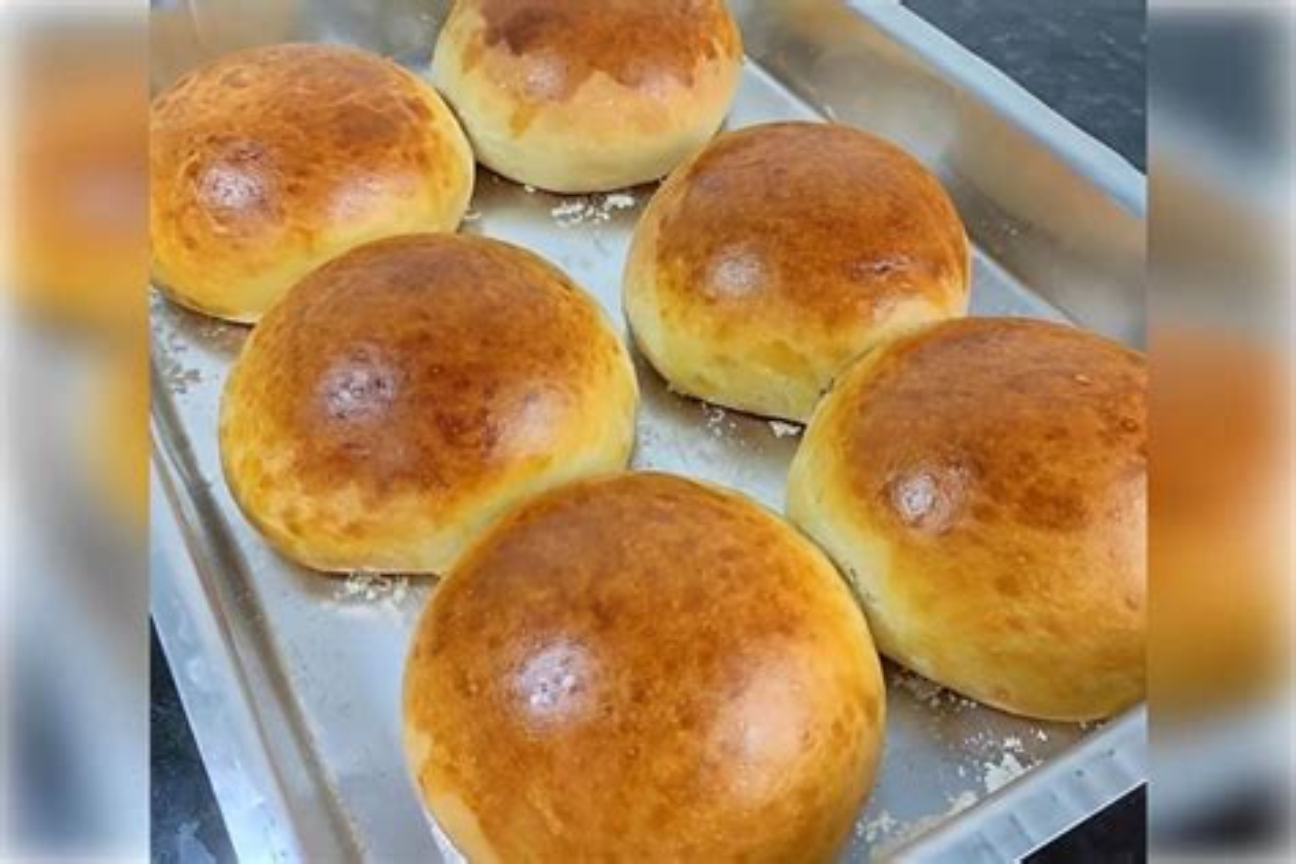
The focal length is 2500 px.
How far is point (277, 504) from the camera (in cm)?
60.9
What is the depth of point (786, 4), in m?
0.78
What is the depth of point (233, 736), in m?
0.57
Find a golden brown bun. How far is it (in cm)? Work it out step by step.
Position in the image: (416, 400)
Endpoints: (225, 471), (613, 334)
Span in pixels = sqrt((613 - 225)^2 + (471 - 334)^2) = 411 px
True span ≈ 10.0 cm
Depth = focal length * true span / span in pixels = 2500 * 10.0 / 411 = 60.8 cm
